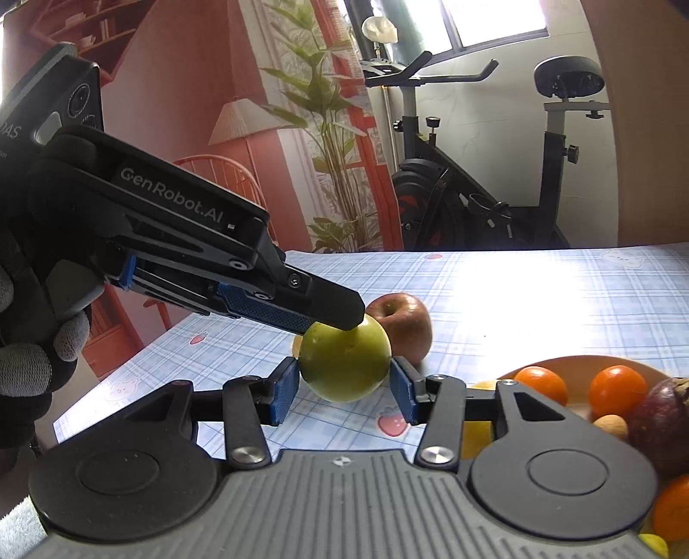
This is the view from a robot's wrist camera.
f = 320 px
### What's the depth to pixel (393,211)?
119.3 cm

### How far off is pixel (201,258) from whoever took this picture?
9.1 cm

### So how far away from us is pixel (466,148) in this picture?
122.1 cm

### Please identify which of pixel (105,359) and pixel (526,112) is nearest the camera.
pixel (105,359)

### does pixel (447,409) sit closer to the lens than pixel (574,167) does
yes

